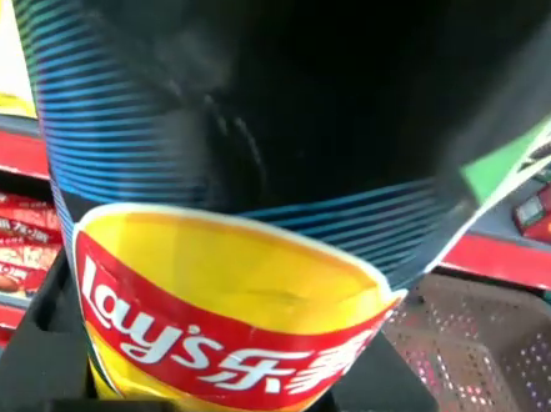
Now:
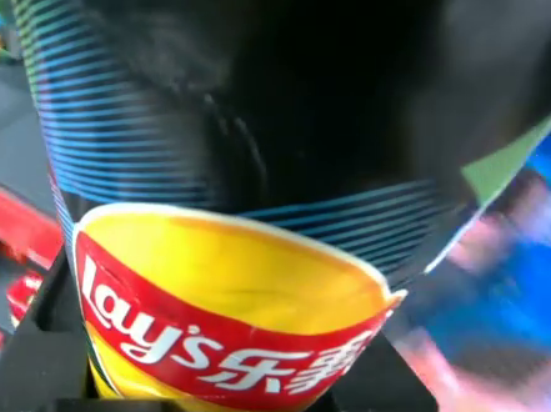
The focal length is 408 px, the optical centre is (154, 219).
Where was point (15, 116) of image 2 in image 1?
out of view
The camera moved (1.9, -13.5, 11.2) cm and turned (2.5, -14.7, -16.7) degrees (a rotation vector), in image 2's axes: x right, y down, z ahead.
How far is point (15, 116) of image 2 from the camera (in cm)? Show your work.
In image 1: out of view, so can't triangulate
Depth ~ 44.1 cm
